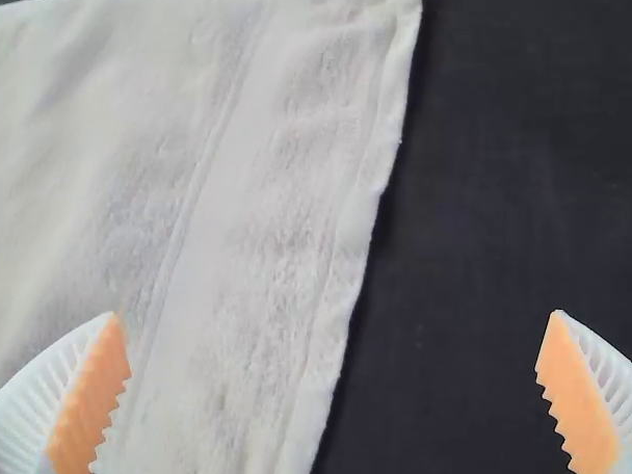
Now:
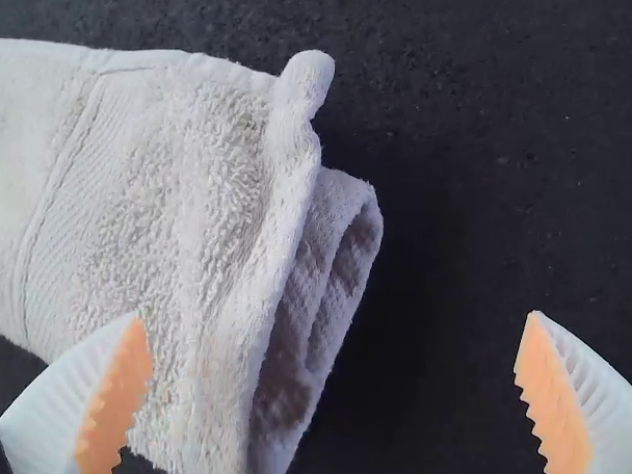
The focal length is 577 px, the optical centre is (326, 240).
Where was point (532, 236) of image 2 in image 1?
[444, 376]
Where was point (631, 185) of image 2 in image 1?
[511, 335]
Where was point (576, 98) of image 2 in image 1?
[471, 282]
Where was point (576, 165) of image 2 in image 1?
[472, 327]
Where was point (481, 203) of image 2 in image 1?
[409, 358]
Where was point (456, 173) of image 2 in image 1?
[392, 340]
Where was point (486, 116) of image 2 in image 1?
[410, 301]
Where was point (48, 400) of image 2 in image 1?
on the gripper
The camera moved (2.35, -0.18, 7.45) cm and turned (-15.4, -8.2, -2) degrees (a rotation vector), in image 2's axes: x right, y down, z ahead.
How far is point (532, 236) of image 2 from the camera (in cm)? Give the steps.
Match in image 1: (444, 376)
Lens distortion: too large to triangulate
Depth by eye ~ 13.4 cm
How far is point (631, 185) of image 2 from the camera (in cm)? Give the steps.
Match in image 1: (511, 335)
Lens distortion: too large to triangulate
Depth by eye ~ 12.6 cm
